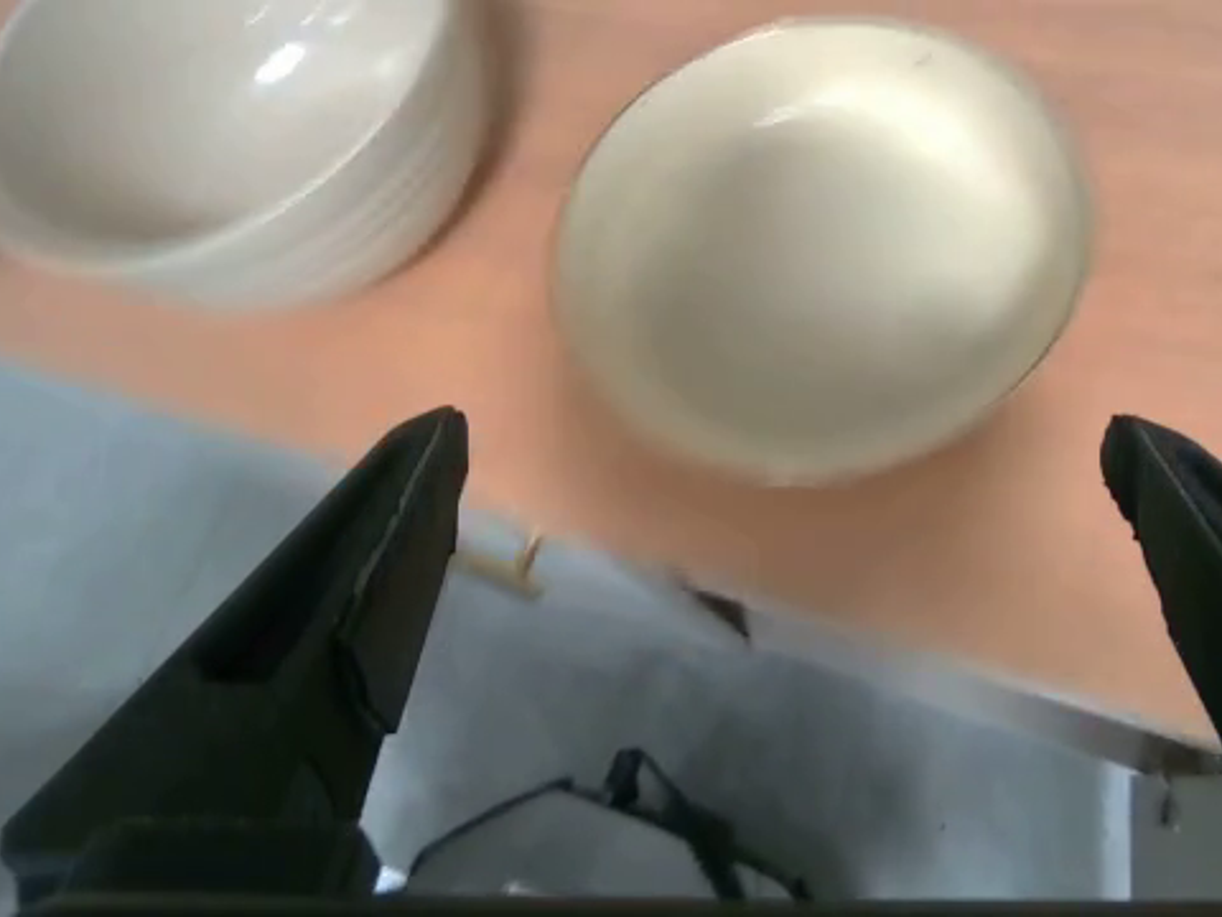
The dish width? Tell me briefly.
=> Around 14.9 centimetres, I'd say.
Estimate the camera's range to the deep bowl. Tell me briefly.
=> Roughly 26.8 centimetres.
